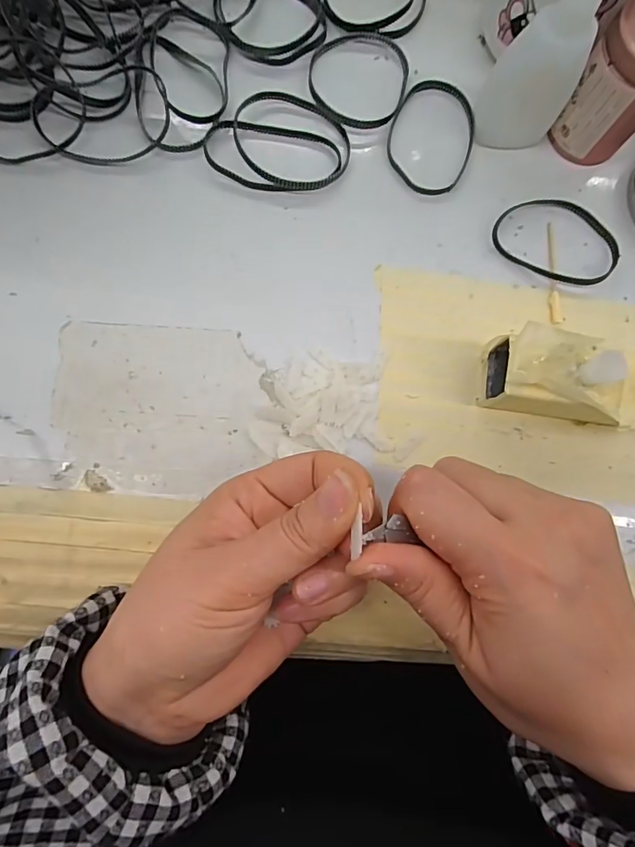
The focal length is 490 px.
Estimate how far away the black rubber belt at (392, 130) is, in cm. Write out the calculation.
Opposite edges: (430, 79), (430, 196)
Real span ≈ 6.6 cm
Span in pixels = 196 - 79 = 117 px
Distance = focal length × real span / span in pixels = 490 × 6.6 / 117 = 27.6 cm
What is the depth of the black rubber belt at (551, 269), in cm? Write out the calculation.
Opposite edges: (500, 214), (616, 266)
Real span ≈ 7.1 cm
Span in pixels = √((616 - 500)² + (266 - 214)²) = 127 px
Distance = focal length × real span / span in pixels = 490 × 7.1 / 127 = 27.4 cm
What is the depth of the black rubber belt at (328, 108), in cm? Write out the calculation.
Opposite edges: (307, 81), (408, 81)
Real span ≈ 5.7 cm
Span in pixels = 408 - 307 = 101 px
Distance = focal length × real span / span in pixels = 490 × 5.7 / 101 = 27.7 cm
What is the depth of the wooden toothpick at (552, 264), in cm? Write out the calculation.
Opposite edges: (547, 224), (558, 325)
Real span ≈ 5.6 cm
Span in pixels = √((558 - 547)² + (325 - 224)²) = 102 px
Distance = focal length × real span / span in pixels = 490 × 5.6 / 102 = 26.9 cm
